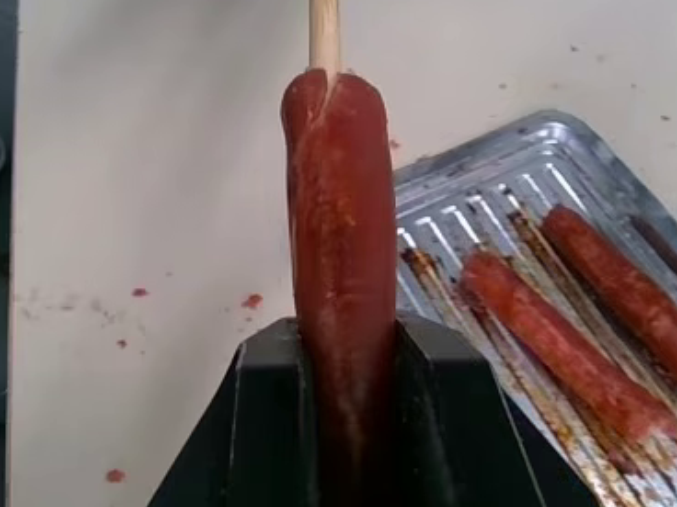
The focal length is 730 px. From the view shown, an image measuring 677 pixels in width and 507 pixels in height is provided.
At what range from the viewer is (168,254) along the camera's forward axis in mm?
304

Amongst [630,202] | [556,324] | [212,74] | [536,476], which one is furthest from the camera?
[212,74]

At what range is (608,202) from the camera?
300 millimetres

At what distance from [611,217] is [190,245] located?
173 millimetres

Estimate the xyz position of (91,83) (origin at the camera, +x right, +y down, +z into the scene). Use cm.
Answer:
(-12.0, -8.2, 34.8)

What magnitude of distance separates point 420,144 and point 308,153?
0.784 ft

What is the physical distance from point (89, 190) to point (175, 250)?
5.1cm

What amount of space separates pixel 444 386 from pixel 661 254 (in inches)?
9.58

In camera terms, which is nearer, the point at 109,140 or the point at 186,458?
the point at 186,458

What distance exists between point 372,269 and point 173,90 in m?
0.28

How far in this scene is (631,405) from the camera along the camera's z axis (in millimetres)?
243

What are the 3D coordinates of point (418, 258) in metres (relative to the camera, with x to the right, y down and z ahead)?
(0.031, 0.002, 0.285)

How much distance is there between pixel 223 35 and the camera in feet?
1.19

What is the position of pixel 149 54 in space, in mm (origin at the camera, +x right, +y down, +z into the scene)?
(-93, -99, 358)

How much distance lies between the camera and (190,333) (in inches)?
11.32

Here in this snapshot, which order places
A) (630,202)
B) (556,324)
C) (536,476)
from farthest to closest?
(630,202) > (556,324) > (536,476)

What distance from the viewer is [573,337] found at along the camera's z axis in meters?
0.25

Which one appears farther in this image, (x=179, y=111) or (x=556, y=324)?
(x=179, y=111)

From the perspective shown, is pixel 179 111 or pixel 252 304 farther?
pixel 179 111

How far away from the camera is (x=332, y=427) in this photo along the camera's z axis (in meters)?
0.08

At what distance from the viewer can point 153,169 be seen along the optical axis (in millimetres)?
325

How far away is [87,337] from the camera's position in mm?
284
